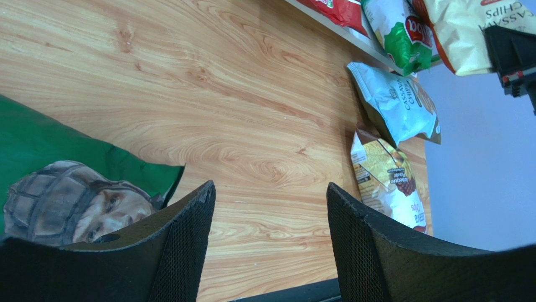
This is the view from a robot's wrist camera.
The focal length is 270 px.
how far sideways is the dark green bag at pixel column 69, row 188 from the tool tip
(Unit: cm)
left 14.0 cm
How far must the jaws travel forward to reach the level of the dark green bag at pixel column 69, row 188? (Unit: cm)
about 1.9 cm
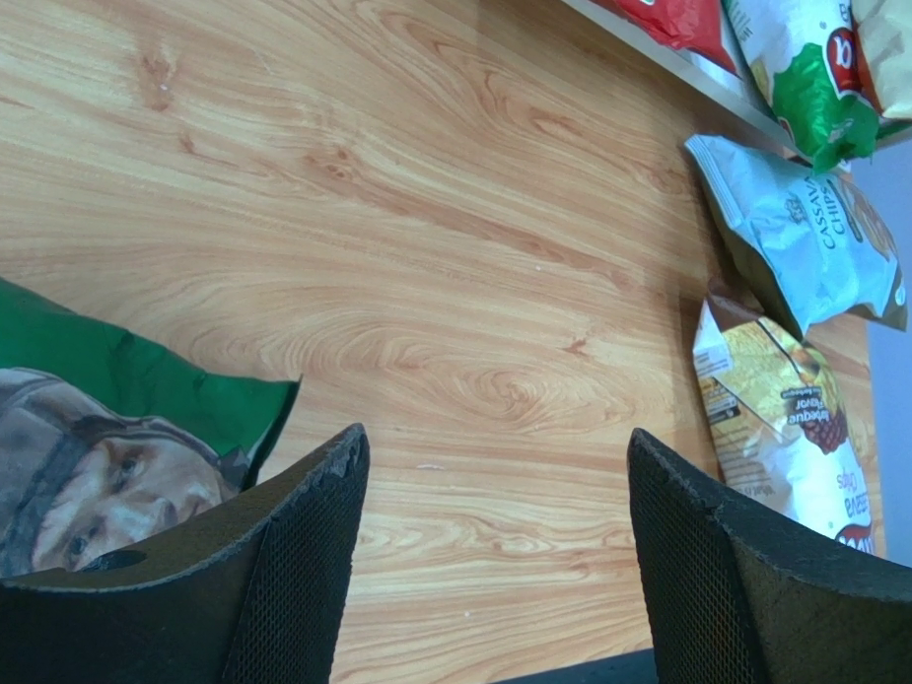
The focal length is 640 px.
how far sideways is the light blue bag at pixel column 795, row 236 from the tool tip
(Unit: cm)
right 23.0 cm
How far must the jaws travel forward to reach the level of the light blue bag at pixel column 795, row 236? (Unit: cm)
about 31.8 cm
